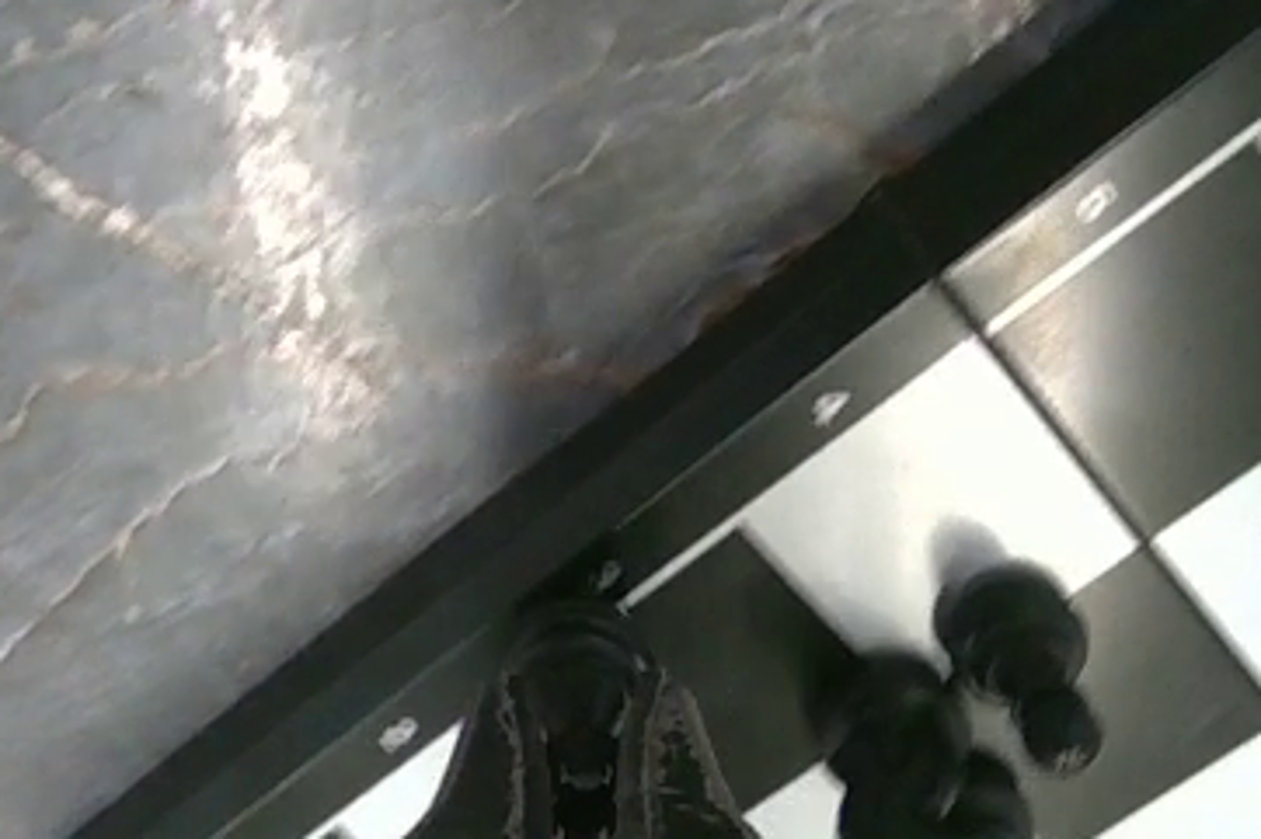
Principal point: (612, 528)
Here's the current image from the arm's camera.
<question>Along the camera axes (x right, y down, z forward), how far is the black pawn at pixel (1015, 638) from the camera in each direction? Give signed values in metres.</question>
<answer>(0.044, 0.012, 0.165)</answer>
